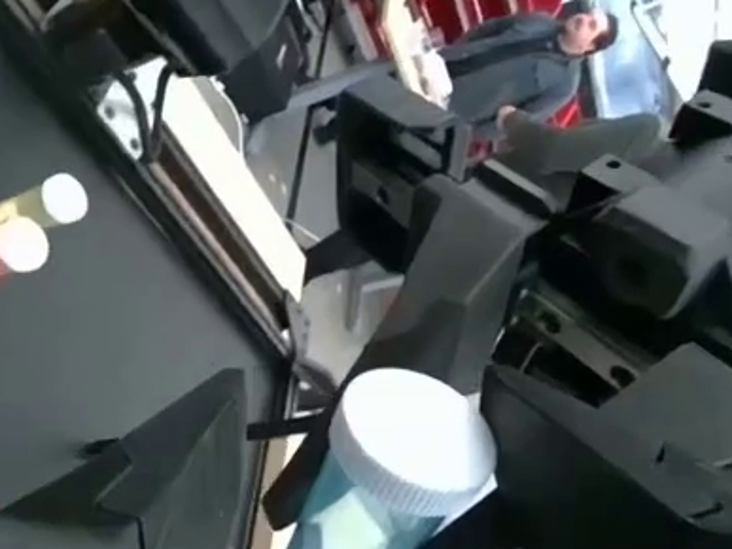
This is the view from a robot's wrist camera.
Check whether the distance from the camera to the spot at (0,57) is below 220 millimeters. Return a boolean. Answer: false
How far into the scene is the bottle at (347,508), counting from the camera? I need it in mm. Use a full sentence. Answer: From the viewpoint of this photo, the bottle at (347,508) is 97 millimeters away.
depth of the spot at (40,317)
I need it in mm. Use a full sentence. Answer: The distance between the camera and the spot at (40,317) comes out to 366 millimeters.
